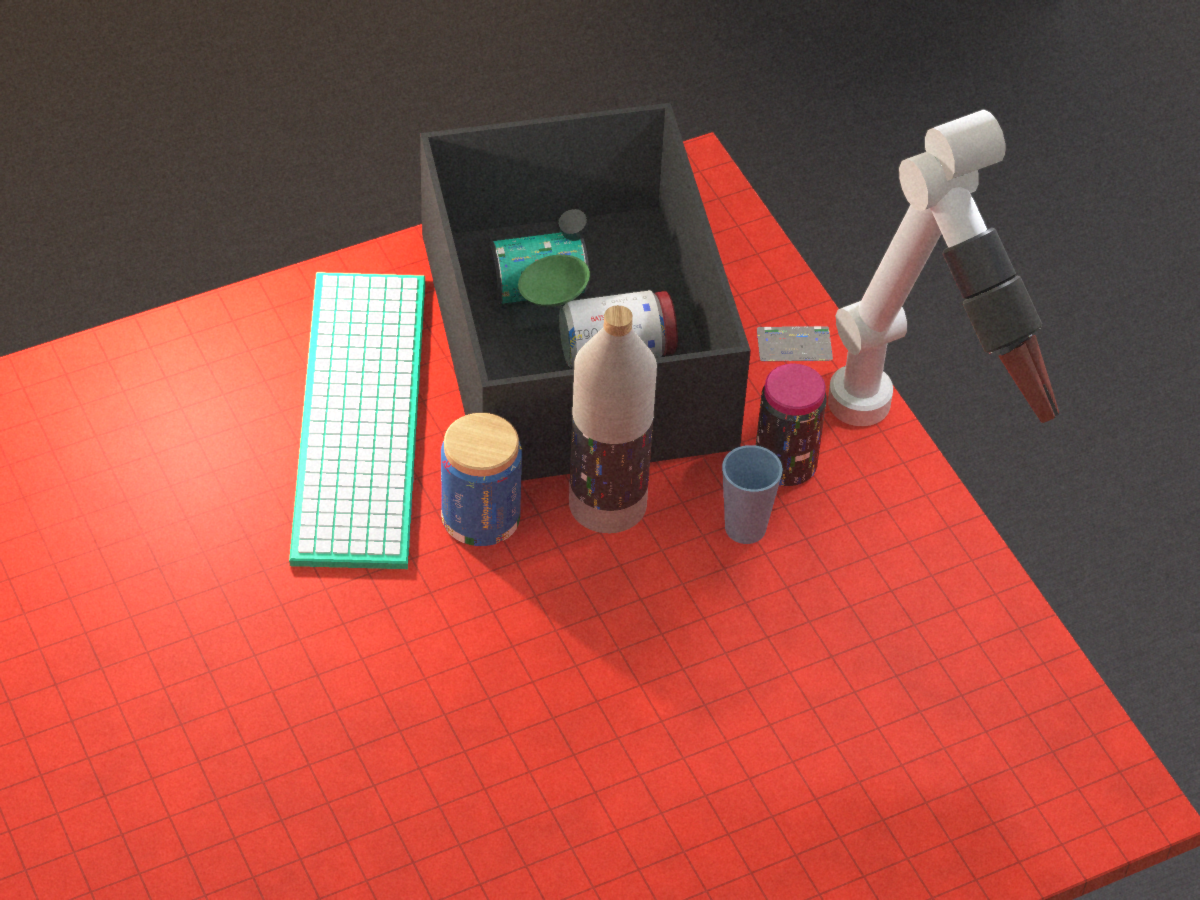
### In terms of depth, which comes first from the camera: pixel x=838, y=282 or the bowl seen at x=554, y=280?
The bowl seen at x=554, y=280 is closer to the camera.

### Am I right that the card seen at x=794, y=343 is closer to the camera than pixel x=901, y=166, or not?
no

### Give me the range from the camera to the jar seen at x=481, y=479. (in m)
3.20 metres, roughly.

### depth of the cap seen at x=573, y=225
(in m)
Estimated at 3.48 metres.

